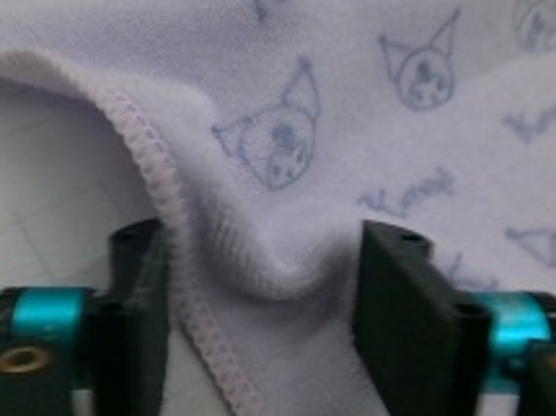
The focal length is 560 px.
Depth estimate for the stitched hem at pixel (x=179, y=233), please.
0.09 m.

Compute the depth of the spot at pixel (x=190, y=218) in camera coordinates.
0.09 m.

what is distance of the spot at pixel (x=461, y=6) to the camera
0.17 m.

